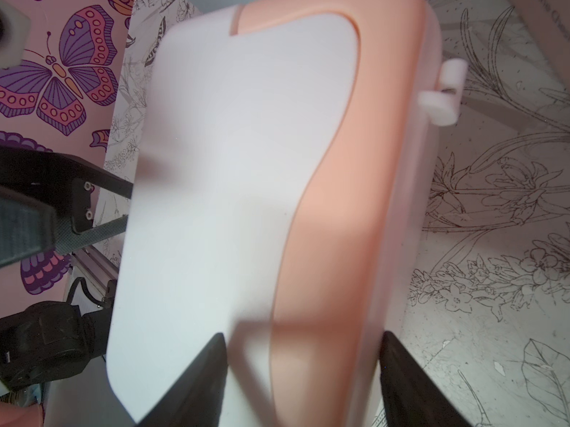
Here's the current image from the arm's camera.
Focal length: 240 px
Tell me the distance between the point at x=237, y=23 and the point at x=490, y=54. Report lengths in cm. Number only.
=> 19.7
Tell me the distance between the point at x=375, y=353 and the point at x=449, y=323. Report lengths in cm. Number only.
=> 14.2
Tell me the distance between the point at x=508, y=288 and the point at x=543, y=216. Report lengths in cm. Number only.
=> 5.3
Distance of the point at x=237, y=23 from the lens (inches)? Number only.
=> 4.3
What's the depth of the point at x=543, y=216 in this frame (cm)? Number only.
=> 15.5
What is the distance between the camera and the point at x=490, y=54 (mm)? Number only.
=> 176
